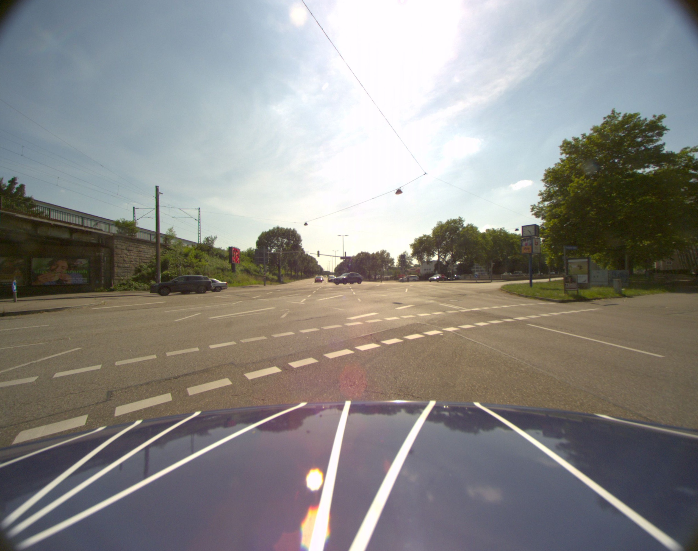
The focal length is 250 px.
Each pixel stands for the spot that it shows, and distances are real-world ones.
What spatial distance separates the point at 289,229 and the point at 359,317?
51624 millimetres

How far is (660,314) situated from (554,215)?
76.9ft

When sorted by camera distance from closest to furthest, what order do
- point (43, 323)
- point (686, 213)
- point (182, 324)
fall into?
point (182, 324) → point (43, 323) → point (686, 213)

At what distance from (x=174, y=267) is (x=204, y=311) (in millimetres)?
27184

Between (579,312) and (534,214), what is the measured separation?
27.0 m

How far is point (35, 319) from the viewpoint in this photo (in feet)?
32.4

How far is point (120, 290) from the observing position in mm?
26912

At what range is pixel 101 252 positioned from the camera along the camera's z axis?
25.9 meters

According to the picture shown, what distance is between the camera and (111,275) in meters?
26.9

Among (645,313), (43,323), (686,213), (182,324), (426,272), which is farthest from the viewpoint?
(426,272)

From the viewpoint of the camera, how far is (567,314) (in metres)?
9.79

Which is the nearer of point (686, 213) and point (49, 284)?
point (686, 213)

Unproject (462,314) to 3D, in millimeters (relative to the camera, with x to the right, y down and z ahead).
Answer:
(4473, 1522, 9853)

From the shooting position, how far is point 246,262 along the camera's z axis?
6420 cm

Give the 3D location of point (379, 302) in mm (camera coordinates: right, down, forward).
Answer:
(1663, 1457, 13405)

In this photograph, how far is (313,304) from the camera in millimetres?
13009

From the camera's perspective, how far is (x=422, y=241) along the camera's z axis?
68762 millimetres

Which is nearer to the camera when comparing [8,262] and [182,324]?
[182,324]

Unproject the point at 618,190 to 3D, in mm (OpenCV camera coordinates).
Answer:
(25660, -8131, 23873)

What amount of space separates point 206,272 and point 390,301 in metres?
30.6

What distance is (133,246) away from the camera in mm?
29767

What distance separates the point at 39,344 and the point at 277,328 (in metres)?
5.67

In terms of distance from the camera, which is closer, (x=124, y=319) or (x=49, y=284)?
(x=124, y=319)
